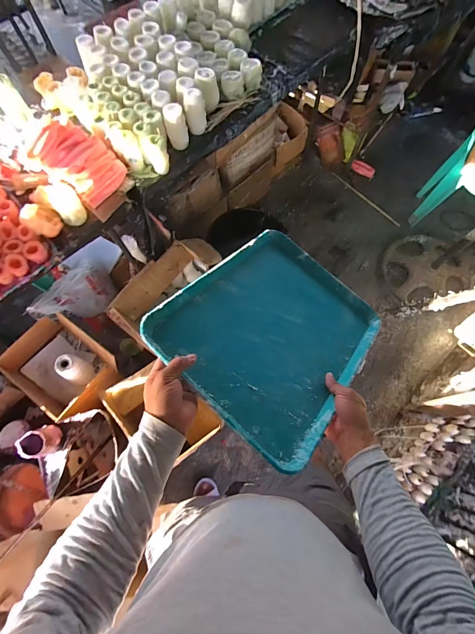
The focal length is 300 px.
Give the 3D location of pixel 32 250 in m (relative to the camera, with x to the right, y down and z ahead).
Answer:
(-0.551, -0.179, 0.809)

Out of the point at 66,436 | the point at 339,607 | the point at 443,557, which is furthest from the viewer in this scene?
the point at 66,436

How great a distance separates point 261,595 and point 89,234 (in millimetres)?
943

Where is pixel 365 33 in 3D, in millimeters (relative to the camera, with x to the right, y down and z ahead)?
(509, -1121, 1195)

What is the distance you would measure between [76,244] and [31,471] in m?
0.920

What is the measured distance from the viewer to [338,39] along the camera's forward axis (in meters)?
1.131

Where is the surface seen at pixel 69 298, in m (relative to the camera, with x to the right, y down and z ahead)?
(-0.677, -0.073, 1.215)

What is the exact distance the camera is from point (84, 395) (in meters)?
1.066

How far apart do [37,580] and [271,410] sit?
35.0 cm

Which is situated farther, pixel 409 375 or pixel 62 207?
pixel 409 375

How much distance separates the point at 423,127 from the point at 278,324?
1.891m

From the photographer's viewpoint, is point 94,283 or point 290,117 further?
point 290,117

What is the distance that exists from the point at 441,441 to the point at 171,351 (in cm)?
123.8

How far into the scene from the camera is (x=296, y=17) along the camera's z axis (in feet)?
4.007

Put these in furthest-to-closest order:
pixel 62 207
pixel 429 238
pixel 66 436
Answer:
pixel 429 238 > pixel 66 436 > pixel 62 207

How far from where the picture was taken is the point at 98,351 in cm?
118.1

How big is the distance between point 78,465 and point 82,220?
0.886 meters

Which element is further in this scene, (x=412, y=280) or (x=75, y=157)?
(x=412, y=280)

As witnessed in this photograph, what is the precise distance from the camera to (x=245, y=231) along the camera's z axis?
1366mm

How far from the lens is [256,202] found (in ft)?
5.712

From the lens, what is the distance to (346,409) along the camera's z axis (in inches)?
20.16

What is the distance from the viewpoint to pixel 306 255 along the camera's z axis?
2.363 ft

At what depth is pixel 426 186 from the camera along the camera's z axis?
1.610m
